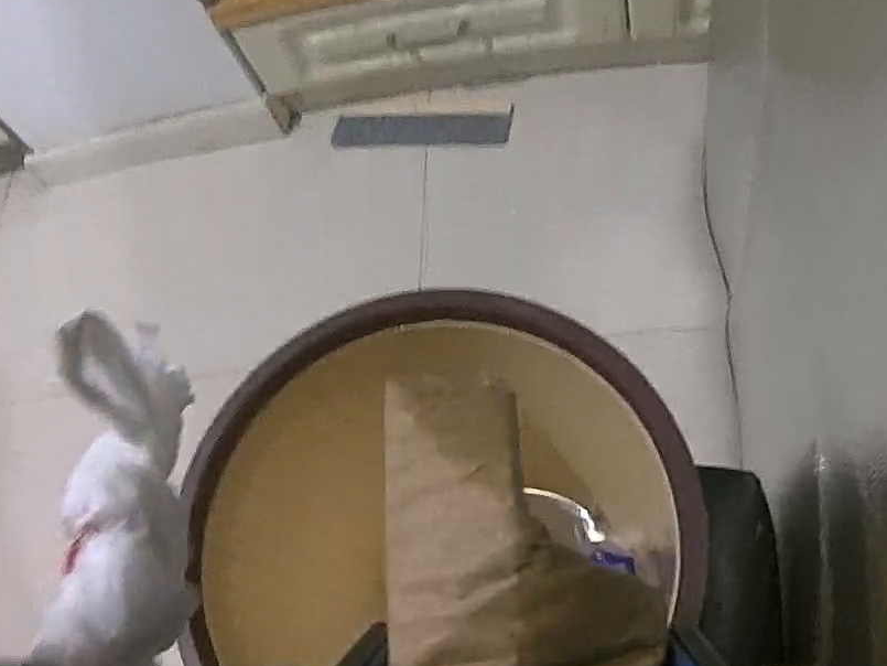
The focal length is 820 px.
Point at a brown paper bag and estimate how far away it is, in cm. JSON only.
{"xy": [525, 658], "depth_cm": 11.2}
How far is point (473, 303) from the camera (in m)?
0.381
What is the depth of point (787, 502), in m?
0.567
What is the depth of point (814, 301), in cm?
44.0
